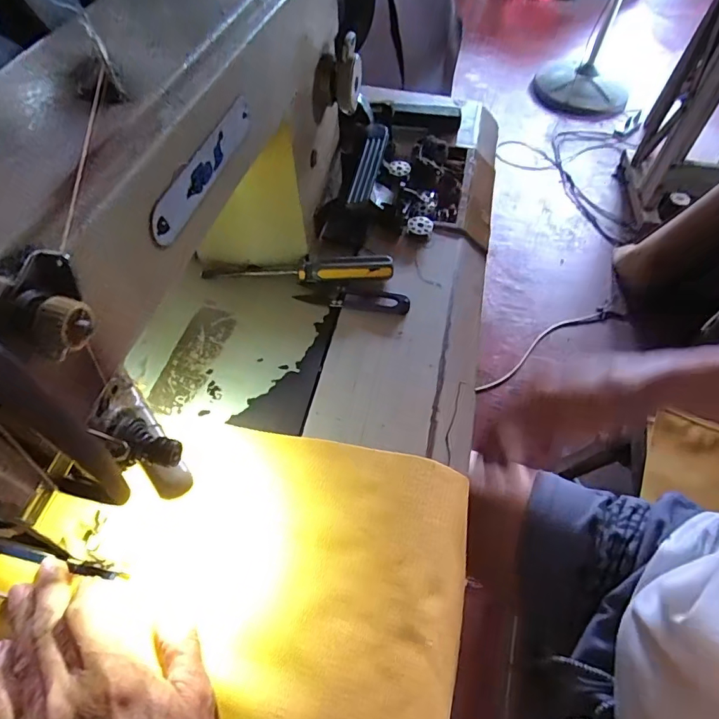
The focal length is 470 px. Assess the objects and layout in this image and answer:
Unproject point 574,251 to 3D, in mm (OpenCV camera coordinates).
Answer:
(743, -374, 1635)

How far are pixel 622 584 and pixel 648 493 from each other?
0.26 meters

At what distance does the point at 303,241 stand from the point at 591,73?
2.46 m

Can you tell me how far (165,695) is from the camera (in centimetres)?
22.4

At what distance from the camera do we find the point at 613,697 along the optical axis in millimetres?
387

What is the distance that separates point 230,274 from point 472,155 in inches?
12.41

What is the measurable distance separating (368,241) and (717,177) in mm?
1634

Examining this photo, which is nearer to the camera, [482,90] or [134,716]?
[134,716]

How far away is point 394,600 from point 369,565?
0.078ft

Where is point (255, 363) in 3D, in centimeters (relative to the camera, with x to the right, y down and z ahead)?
(-8.4, 0.3, 38.0)

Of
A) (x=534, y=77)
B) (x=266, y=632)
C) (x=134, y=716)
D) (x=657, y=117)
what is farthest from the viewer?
(x=534, y=77)

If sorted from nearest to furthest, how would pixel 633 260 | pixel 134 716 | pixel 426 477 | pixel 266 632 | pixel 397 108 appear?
pixel 134 716 → pixel 266 632 → pixel 426 477 → pixel 397 108 → pixel 633 260

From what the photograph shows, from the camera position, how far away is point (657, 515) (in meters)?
0.47

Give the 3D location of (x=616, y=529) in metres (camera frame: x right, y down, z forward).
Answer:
(0.246, 0.162, 0.452)

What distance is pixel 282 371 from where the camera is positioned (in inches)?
14.89

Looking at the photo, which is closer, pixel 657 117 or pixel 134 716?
pixel 134 716

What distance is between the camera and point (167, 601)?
0.28 metres

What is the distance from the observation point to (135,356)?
0.38 m

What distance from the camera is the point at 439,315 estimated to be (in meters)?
0.41

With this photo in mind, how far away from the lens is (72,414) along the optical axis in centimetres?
15.5

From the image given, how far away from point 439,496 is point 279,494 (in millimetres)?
109

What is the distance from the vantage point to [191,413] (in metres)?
0.35

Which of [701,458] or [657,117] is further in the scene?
[657,117]
